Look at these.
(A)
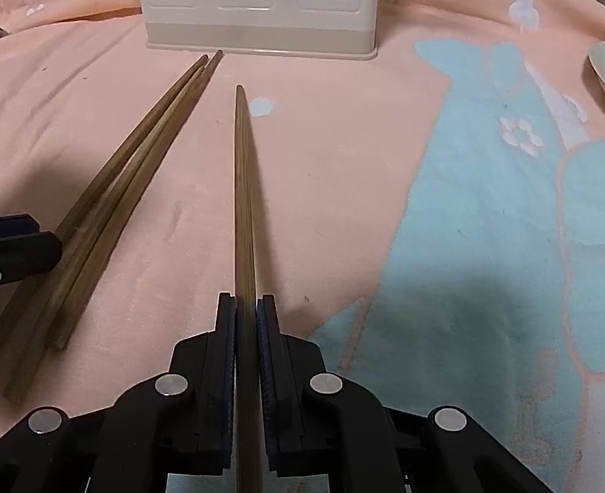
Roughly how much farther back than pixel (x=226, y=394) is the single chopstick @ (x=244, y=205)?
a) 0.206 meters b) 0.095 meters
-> b
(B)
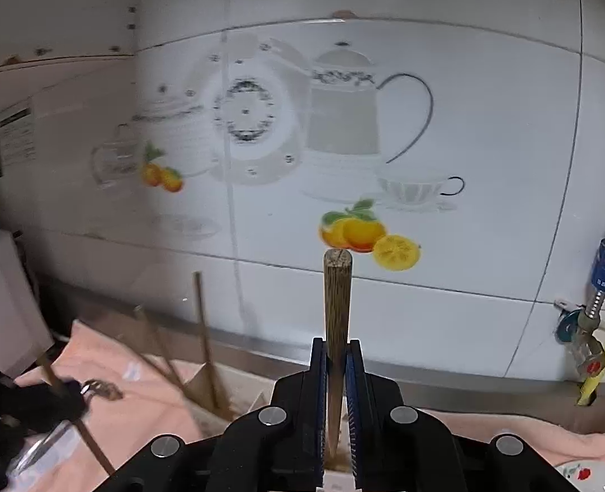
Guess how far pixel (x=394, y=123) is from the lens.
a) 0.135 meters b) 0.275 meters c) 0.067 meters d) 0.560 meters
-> b
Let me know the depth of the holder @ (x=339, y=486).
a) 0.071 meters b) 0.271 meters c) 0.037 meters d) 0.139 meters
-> b
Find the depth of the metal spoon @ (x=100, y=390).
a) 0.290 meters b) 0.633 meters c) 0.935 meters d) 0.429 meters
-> d
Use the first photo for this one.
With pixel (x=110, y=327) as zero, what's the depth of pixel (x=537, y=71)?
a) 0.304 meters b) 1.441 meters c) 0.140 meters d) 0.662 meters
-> c
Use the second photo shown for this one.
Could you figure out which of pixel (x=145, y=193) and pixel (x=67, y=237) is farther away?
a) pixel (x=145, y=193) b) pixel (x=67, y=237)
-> b
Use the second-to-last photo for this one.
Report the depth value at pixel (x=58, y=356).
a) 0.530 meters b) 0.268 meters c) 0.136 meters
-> c
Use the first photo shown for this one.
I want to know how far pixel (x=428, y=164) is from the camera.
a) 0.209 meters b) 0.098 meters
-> a
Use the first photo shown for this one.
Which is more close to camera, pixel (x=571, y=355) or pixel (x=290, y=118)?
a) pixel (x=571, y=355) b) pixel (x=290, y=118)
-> a
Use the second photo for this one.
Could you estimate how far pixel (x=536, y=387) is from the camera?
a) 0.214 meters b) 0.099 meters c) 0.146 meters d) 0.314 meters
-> d
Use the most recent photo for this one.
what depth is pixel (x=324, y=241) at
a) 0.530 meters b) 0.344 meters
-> b
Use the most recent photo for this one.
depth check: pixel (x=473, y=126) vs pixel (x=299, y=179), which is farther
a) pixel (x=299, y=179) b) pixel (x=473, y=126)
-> a
